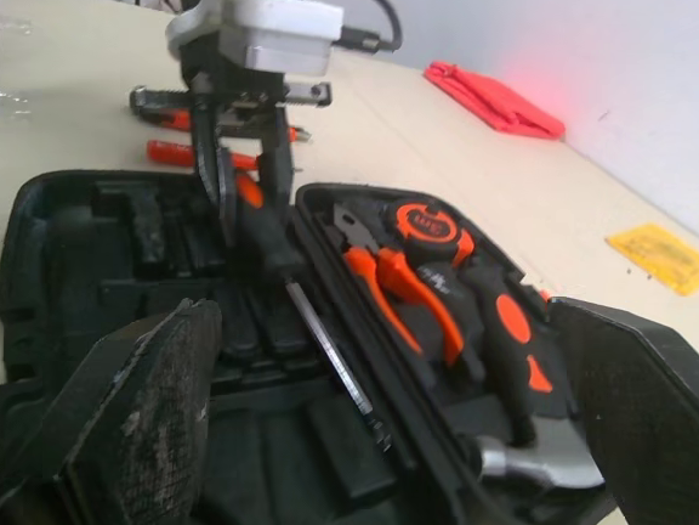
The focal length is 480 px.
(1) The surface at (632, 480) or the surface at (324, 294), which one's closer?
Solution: surface at (632, 480)
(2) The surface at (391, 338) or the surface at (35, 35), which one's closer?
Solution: surface at (391, 338)
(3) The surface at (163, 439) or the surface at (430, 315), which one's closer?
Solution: surface at (163, 439)
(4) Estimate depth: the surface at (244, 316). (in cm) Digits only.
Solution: 22.8
